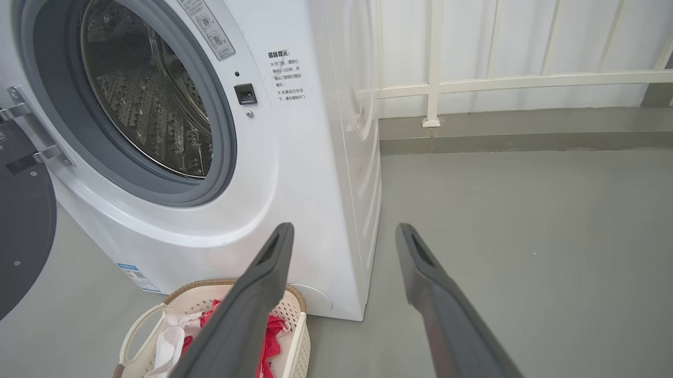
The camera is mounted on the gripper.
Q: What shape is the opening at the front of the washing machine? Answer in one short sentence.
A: The opening is round.
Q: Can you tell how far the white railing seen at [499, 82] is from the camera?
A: 0.967m
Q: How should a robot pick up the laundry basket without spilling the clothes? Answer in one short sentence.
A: Grip it firmly by the handle or rim and lift it slowly while keeping it level.
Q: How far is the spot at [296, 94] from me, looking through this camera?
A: 0.266m
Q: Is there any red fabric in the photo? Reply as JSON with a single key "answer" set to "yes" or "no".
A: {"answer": "yes"}
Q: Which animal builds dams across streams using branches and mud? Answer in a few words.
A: The beaver
